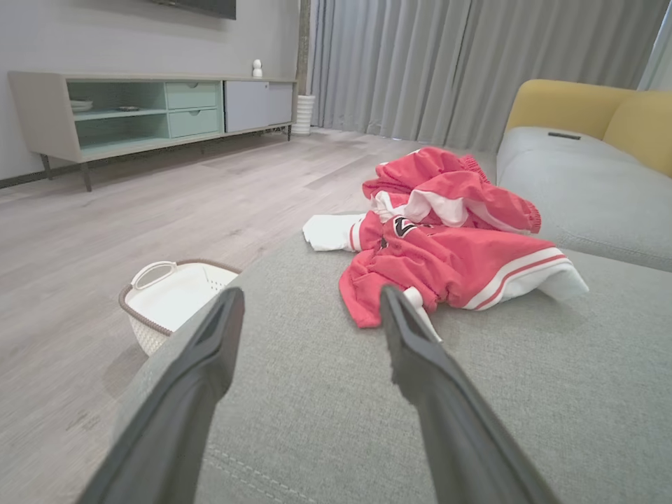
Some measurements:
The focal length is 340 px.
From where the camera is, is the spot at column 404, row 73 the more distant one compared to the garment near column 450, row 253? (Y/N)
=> Y.
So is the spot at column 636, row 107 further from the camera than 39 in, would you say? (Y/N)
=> Y.
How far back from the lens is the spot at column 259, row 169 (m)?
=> 2.207 m.
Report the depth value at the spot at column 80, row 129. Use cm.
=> 171.0 cm.
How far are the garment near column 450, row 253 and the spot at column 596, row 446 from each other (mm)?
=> 175 mm.
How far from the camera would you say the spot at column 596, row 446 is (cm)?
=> 22.4 cm.
